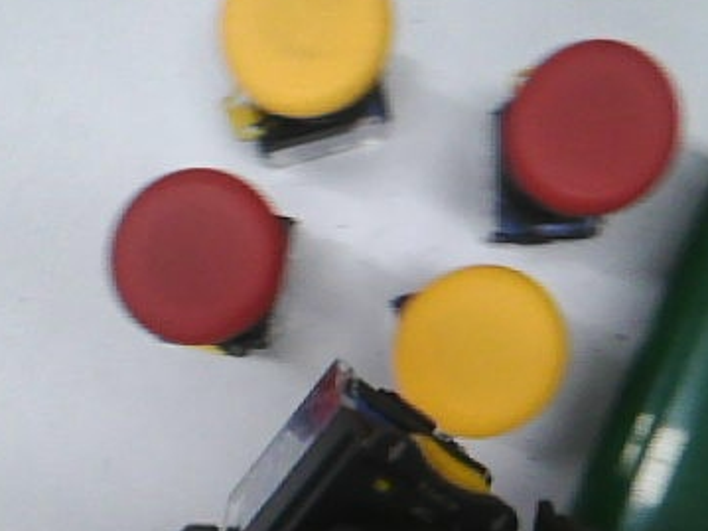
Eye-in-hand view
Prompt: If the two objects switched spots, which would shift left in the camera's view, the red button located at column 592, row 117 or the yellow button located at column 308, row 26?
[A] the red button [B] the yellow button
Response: [A]

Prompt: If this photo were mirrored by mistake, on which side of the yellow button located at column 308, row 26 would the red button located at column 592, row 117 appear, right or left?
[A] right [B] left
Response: [B]

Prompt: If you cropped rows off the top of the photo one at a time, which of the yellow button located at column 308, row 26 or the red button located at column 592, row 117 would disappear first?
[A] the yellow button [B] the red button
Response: [A]

